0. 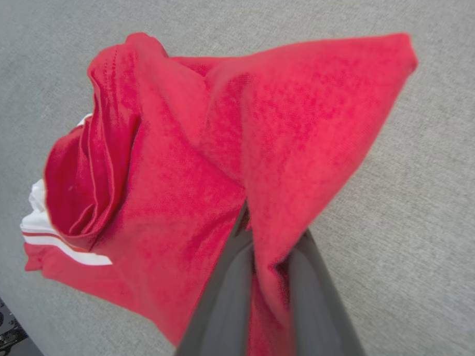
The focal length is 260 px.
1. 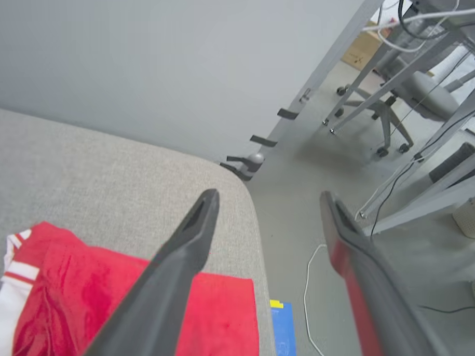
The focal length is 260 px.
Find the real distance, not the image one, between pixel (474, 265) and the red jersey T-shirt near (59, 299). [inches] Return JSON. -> {"value_in": 71.5}
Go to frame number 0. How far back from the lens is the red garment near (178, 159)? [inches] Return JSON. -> {"value_in": 5.7}
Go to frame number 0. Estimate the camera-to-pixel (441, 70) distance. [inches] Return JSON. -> {"value_in": 6.5}
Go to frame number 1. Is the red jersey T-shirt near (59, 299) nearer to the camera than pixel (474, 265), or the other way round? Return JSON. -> {"value": "red jersey T-shirt near (59, 299)"}
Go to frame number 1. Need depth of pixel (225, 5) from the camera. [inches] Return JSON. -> {"value_in": 15.3}
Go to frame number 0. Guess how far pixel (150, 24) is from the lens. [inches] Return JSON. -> {"value_in": 9.7}
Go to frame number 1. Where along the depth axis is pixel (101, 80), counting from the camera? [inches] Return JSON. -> {"value_in": 19.1}
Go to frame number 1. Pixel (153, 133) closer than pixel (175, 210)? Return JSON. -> {"value": false}
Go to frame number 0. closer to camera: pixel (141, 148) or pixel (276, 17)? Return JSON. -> {"value": "pixel (141, 148)"}
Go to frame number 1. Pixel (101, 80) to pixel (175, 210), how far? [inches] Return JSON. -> {"value_in": 12.6}
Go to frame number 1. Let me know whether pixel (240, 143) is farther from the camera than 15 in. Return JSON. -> {"value": true}
